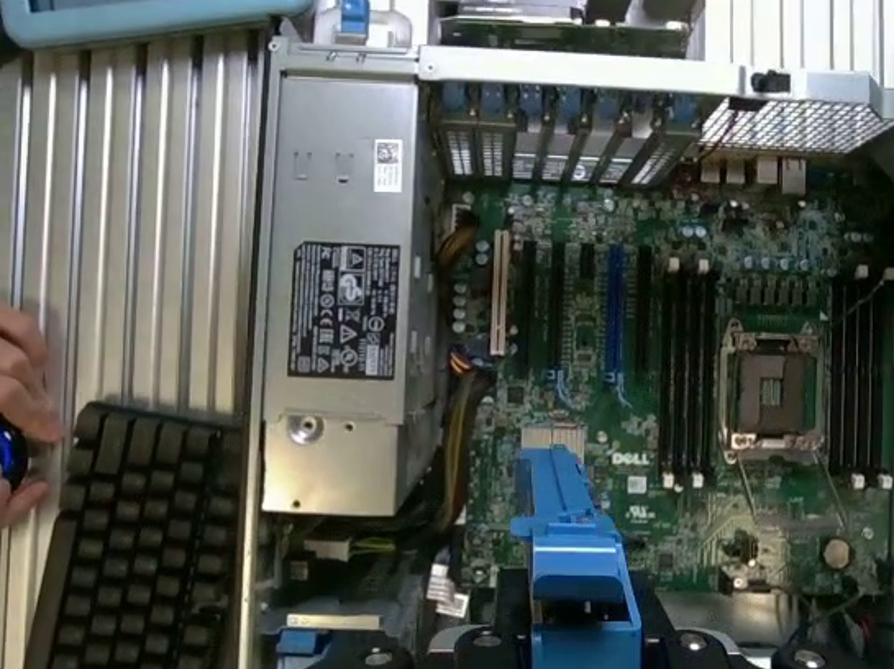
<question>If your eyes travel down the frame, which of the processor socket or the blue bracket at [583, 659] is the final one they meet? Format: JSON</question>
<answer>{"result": "the blue bracket"}</answer>
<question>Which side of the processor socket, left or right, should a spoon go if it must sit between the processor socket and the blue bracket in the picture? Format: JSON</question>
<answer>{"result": "left"}</answer>
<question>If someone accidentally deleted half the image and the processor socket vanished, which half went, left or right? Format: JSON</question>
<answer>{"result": "right"}</answer>
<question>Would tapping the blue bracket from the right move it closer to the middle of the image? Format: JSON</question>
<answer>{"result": "yes"}</answer>
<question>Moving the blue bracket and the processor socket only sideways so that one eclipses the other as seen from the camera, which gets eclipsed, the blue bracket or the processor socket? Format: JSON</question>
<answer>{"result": "the processor socket"}</answer>
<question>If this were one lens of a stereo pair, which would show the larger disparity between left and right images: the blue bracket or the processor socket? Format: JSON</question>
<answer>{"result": "the blue bracket"}</answer>
